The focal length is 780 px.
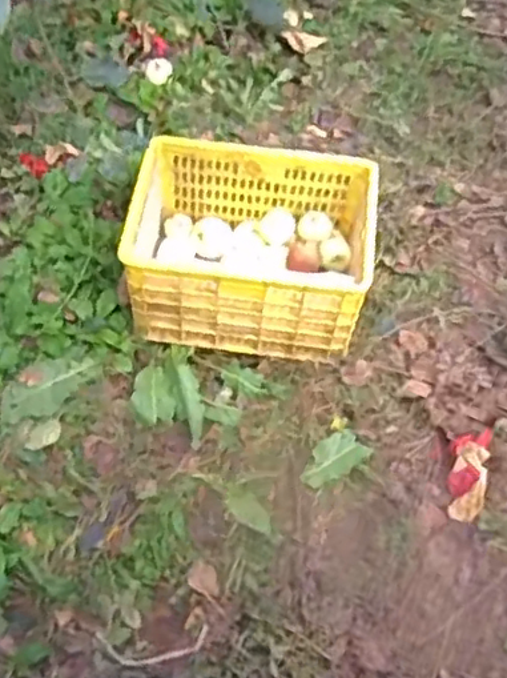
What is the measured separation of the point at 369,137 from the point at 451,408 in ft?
2.606

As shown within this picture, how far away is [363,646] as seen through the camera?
134.9 centimetres

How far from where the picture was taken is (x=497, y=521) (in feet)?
4.698

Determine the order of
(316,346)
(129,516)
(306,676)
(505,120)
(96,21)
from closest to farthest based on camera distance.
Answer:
(306,676)
(129,516)
(316,346)
(505,120)
(96,21)

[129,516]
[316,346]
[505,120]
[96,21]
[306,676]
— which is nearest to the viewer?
[306,676]

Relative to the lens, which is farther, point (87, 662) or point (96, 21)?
point (96, 21)

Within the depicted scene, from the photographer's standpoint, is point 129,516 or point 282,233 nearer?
point 129,516

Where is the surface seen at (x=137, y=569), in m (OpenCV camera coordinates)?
(-0.209, 0.412, 1.410)

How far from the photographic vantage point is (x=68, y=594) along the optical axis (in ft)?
4.463

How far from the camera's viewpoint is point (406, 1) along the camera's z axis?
7.348 ft

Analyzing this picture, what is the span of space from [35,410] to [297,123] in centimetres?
103.0

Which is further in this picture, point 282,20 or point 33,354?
point 282,20

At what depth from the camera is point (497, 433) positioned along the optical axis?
1530 mm

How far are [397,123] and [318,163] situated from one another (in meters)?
0.537

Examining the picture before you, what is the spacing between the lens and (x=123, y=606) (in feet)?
4.536

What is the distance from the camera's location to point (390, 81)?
2.113 meters

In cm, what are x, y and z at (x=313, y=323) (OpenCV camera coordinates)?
(11.6, -3.2, 154.6)

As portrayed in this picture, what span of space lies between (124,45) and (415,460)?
4.463 feet

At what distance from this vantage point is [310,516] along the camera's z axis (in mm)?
1470

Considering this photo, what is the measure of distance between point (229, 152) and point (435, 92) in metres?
0.751

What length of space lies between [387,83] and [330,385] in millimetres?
939

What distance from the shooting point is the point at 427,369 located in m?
1.626

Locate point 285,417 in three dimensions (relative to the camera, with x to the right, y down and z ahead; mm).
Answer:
(62, 156, 1575)
